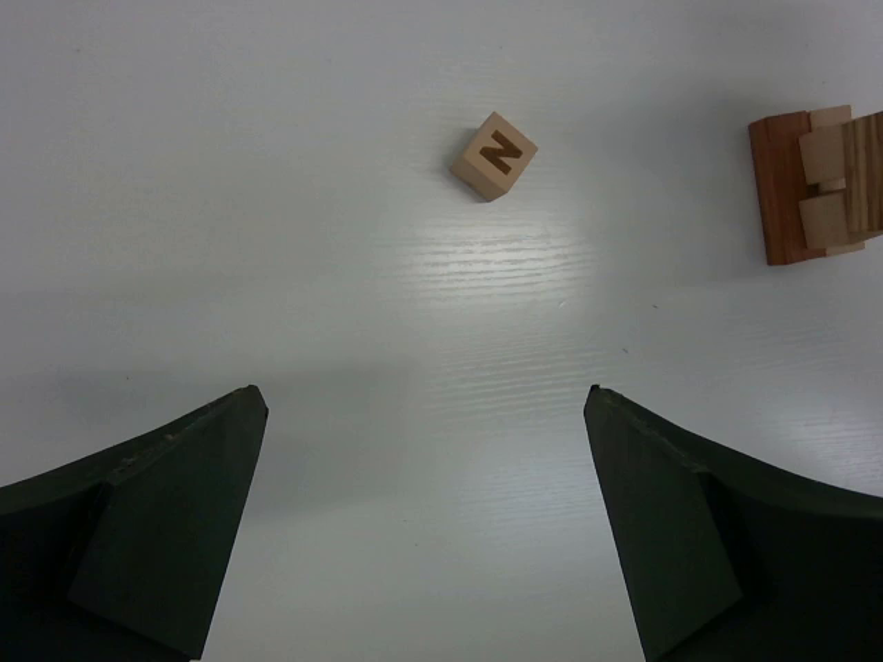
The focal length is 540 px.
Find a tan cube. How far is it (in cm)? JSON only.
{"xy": [498, 155], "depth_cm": 27.2}
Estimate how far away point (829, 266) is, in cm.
34.9
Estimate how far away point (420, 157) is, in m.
0.293
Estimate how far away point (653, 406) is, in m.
0.331
